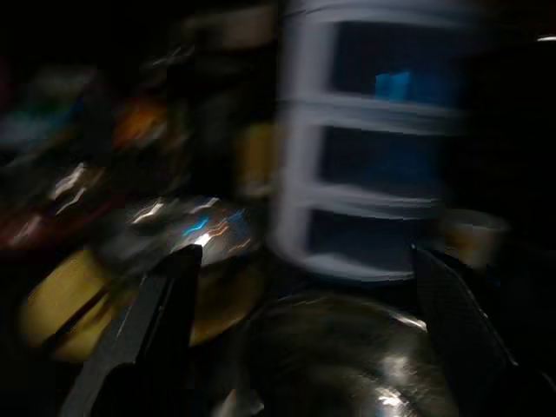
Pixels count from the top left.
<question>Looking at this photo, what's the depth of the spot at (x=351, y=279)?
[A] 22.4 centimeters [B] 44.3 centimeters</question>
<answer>B</answer>
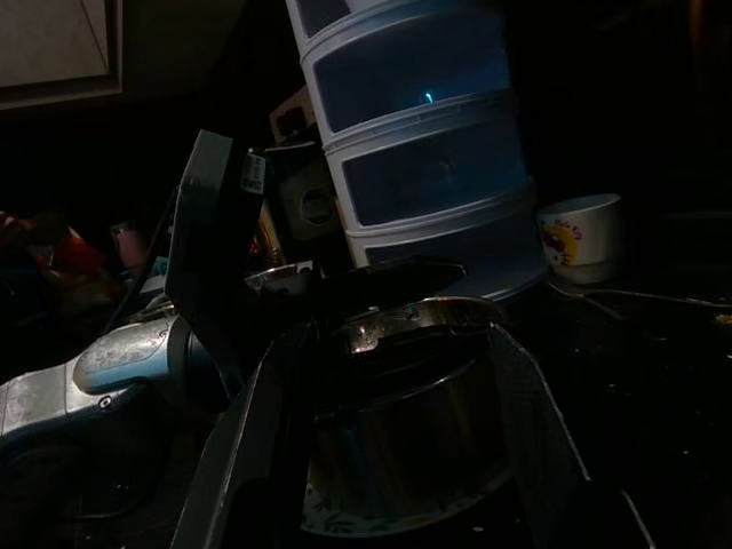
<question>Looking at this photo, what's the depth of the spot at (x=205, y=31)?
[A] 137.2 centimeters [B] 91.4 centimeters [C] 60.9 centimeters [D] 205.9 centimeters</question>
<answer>B</answer>
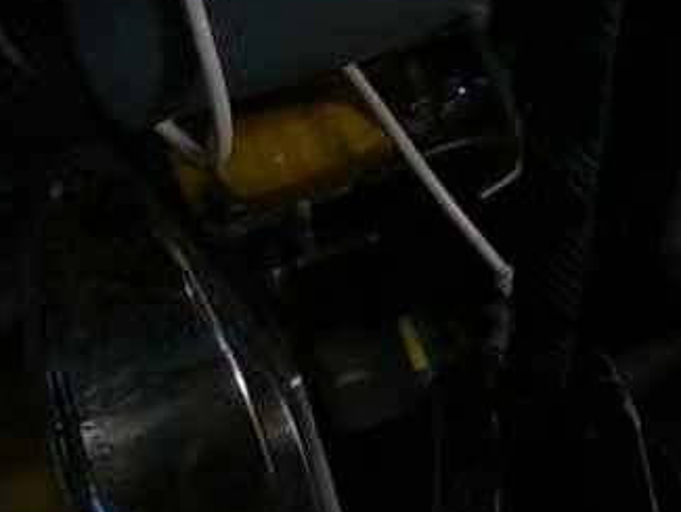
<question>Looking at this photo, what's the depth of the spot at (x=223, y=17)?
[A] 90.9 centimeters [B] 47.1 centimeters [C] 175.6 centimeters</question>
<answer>B</answer>
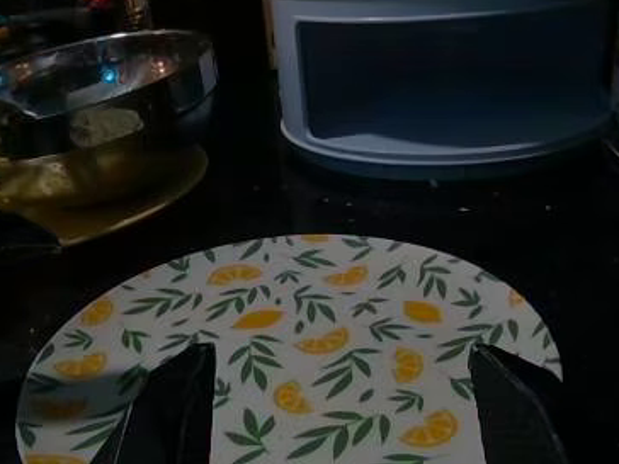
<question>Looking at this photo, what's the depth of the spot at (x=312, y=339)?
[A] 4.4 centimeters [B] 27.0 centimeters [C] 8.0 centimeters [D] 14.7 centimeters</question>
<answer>B</answer>
